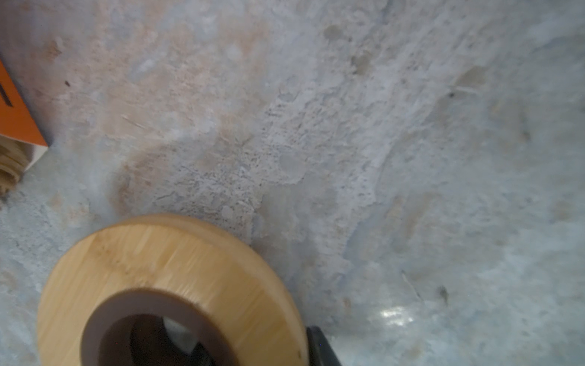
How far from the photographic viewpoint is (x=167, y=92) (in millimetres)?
94

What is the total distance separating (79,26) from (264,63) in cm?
7.6

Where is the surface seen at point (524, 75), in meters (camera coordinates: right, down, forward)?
(0.072, -0.031, 0.090)

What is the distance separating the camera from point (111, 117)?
9.6cm

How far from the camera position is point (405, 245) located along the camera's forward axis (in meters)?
0.097

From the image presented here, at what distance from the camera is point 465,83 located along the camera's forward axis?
91 millimetres

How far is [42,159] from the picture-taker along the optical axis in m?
0.098

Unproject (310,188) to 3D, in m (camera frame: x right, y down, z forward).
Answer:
(0.006, 0.002, 0.096)

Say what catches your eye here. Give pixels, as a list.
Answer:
- wooden ring (162, 261)

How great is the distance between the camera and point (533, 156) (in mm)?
93

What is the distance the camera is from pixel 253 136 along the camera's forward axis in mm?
95

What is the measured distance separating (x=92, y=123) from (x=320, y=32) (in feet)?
0.316

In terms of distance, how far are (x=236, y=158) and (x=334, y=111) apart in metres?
0.040

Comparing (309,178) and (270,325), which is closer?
(270,325)

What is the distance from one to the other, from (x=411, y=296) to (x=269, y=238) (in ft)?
0.190

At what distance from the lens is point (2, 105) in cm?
8.2
